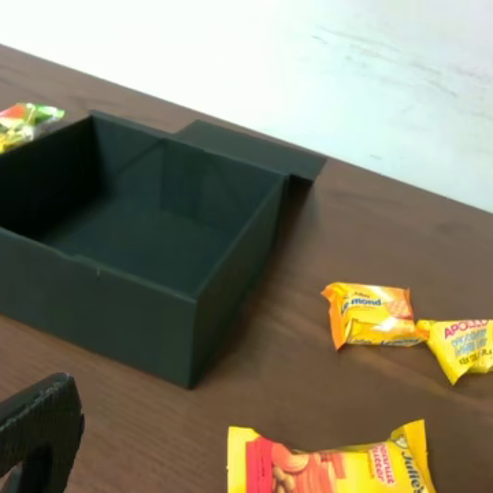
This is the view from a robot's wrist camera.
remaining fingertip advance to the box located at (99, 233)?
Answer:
Estimated 290 mm.
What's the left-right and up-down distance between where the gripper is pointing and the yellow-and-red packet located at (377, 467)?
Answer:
That's 46 mm right and 134 mm down.
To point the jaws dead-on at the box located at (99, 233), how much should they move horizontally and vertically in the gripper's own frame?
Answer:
To line the gripper up with the box located at (99, 233) in its own frame, it should move 171 mm left and 84 mm down.
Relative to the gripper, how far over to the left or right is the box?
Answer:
Should be 171 mm left.
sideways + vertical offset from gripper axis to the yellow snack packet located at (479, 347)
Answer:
To center the yellow snack packet located at (479, 347) on the tool axis, the gripper moves 145 mm right and 141 mm down.
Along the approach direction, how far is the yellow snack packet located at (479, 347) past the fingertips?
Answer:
The yellow snack packet located at (479, 347) is 205 mm ahead.
